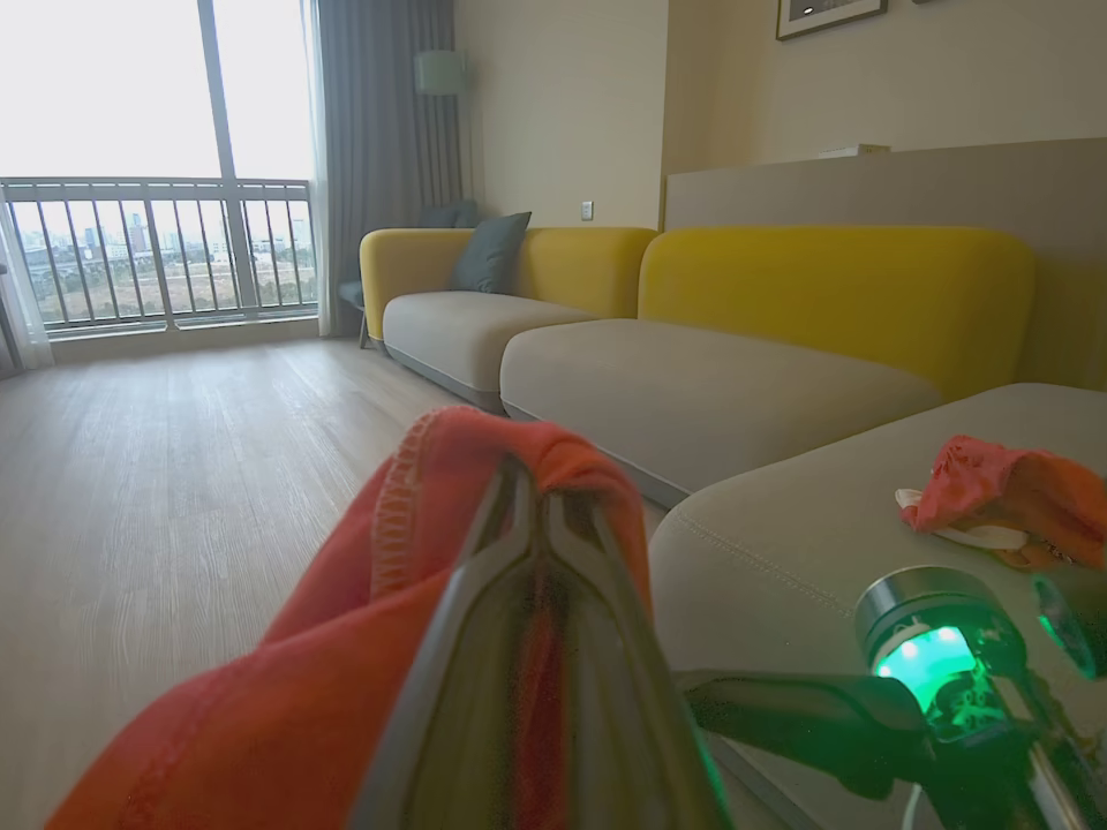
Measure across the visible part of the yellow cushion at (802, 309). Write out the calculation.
Actual size ≈ 110.5 cm
Opposite edges: (639, 305), (1027, 315)
Size in the image = sqrt((1027 - 639)^2 + (315 - 305)^2) = 388 px
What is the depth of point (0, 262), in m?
2.631
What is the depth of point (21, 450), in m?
1.789
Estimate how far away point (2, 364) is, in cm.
265.3
